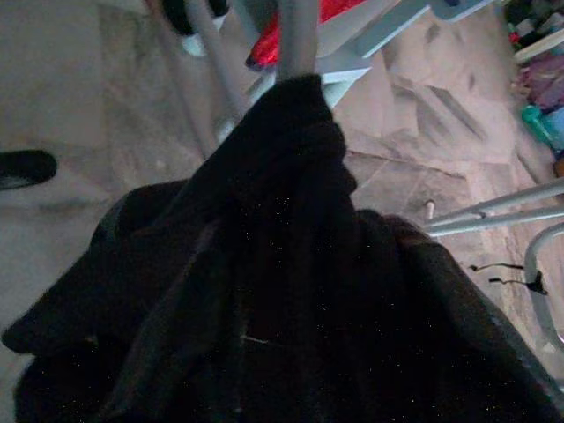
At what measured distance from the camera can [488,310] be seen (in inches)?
2.65

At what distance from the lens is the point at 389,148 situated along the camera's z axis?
3.861 ft

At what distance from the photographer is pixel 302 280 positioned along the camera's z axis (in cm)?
7.6

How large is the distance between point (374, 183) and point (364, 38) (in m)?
0.458

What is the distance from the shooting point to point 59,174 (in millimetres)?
702

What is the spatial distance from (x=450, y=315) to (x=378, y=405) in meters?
0.020

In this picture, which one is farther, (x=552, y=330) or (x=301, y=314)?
(x=552, y=330)

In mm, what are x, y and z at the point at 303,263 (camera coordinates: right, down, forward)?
(5, 12, 77)

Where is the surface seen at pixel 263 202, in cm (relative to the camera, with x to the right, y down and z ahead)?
(-0.4, -0.1, 8.0)

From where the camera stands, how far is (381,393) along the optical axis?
0.063 metres

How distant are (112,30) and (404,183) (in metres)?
0.932

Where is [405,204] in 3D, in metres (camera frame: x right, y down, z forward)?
(0.401, -0.009, 1.150)

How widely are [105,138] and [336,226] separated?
801mm

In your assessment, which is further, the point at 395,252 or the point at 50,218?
the point at 50,218

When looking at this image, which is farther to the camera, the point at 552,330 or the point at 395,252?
the point at 552,330

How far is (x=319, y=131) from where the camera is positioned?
3.01 inches

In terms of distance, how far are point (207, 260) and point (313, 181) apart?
28mm

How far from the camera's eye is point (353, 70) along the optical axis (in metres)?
0.766

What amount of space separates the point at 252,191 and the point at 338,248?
2.3cm

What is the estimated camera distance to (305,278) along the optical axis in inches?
3.02

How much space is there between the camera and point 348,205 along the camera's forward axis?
0.076 m
